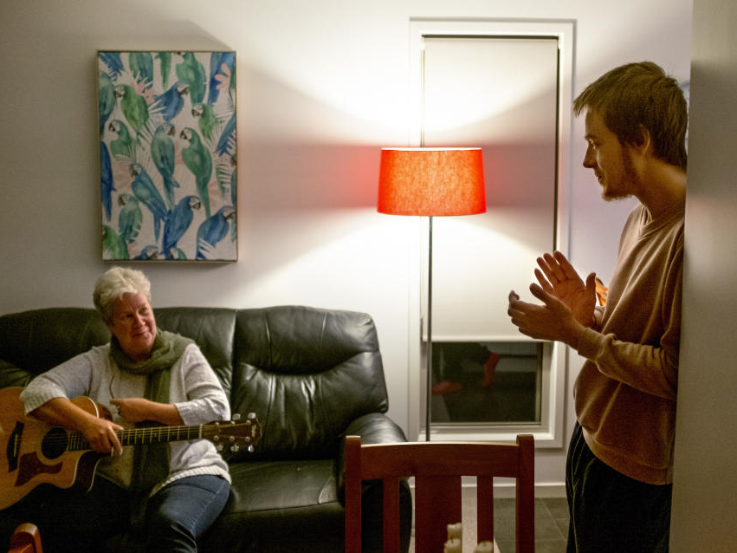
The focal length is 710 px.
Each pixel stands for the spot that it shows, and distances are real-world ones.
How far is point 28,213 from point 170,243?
65cm

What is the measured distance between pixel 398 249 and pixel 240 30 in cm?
119

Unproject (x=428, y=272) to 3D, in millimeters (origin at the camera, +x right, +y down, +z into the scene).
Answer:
(270, -18, 3239)

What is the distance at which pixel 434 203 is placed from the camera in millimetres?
2796

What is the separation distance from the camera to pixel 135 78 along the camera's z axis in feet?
10.1

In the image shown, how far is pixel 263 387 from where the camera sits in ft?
9.60

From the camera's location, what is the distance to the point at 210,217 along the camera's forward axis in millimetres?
3182

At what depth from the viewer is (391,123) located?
10.5 ft

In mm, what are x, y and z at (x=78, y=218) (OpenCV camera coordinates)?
(-1302, -258, 3186)

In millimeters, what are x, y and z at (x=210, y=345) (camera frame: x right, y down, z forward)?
(-656, 285, 2949)

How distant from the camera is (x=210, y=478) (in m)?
2.43

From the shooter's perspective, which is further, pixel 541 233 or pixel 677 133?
pixel 541 233

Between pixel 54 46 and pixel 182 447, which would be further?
pixel 54 46

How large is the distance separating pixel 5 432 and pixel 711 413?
7.16 ft

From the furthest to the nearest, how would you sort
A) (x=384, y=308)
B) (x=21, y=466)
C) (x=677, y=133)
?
1. (x=384, y=308)
2. (x=21, y=466)
3. (x=677, y=133)

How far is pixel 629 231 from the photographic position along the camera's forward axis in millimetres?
1585

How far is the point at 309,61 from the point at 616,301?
208cm

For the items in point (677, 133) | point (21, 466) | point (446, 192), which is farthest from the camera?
point (446, 192)

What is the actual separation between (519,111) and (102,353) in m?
2.02

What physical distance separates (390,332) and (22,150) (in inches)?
72.0

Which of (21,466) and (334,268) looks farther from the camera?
(334,268)

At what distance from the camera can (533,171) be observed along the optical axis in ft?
10.6

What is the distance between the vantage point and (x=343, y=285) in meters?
3.28
